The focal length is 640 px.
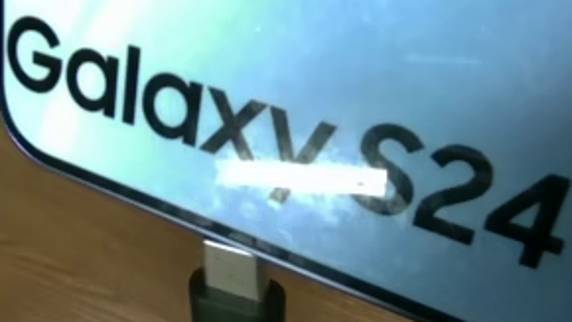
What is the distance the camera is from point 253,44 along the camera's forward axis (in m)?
0.07

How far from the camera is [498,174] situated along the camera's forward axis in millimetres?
61

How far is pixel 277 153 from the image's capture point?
0.225ft

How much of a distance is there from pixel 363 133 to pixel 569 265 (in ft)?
0.07

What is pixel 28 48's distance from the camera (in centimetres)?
7.9

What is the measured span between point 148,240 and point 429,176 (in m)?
0.49

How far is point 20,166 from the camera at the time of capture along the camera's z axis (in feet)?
2.20

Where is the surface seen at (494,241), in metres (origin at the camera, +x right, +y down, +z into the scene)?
(0.020, 0.008, 0.062)

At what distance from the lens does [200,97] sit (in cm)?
7.0

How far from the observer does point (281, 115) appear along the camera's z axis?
0.221 ft

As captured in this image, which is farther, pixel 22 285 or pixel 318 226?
pixel 22 285

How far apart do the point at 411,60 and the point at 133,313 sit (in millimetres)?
509

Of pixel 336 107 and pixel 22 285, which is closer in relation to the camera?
pixel 336 107

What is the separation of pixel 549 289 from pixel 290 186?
0.090ft

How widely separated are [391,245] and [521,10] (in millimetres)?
26

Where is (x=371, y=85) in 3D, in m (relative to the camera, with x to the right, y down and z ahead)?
(0.008, -0.007, 0.064)

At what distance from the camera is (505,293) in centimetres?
6.3

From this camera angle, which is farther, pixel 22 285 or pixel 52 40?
pixel 22 285

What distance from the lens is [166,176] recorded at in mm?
75

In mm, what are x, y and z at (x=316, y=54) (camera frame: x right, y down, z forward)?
(3, -10, 65)

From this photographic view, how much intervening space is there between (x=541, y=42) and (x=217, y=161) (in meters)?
0.04
